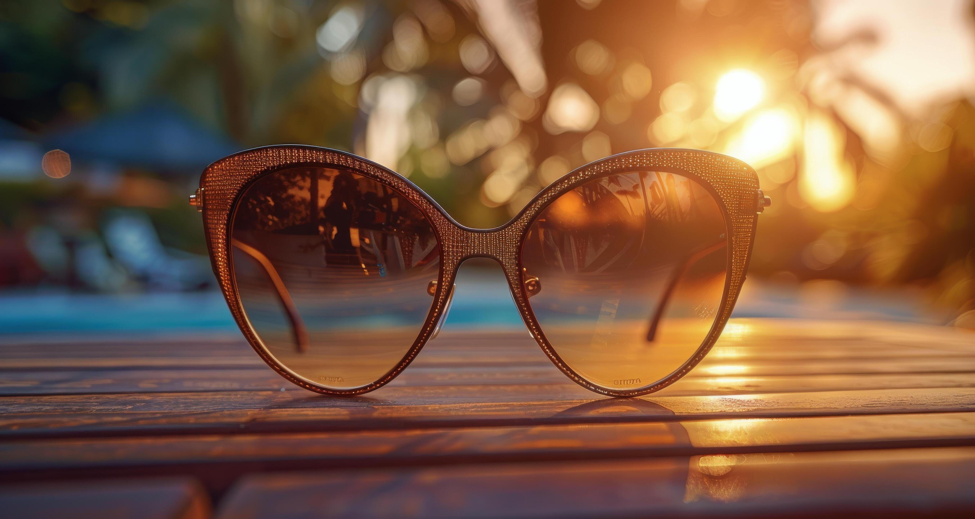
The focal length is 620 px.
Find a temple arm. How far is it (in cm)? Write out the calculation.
Pixel: (281, 294)
Endpoints: (236, 239), (307, 350)
Span in the image = √((307 - 236)² + (350 - 239)²) = 132 px
Actual span ≈ 3.6 cm
Depth = focal length · actual span / span in the image = 620 · 3.6 / 132 = 16.9 cm
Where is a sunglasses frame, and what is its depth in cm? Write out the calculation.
Pixel: (483, 243)
Endpoints: (206, 235), (752, 235)
Span in the image = 752 - 206 = 546 px
Actual span ≈ 14.1 cm
Depth = focal length · actual span / span in the image = 620 · 14.1 / 546 = 16.0 cm
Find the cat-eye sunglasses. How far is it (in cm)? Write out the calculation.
Pixel: (405, 255)
Endpoints: (213, 262), (744, 266)
Span in the image = √((744 - 213)² + (266 - 262)²) = 531 px
Actual span ≈ 14.0 cm
Depth = focal length · actual span / span in the image = 620 · 14.0 / 531 = 16.3 cm
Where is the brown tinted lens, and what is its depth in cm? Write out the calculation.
Pixel: (332, 273)
Endpoints: (278, 172), (385, 373)
Span in the image = √((385 - 278)² + (373 - 172)²) = 228 px
Actual span ≈ 6.1 cm
Depth = focal length · actual span / span in the image = 620 · 6.1 / 228 = 16.6 cm
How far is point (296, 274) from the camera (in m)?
0.167
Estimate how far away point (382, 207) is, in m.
0.162
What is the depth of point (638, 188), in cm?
16.0
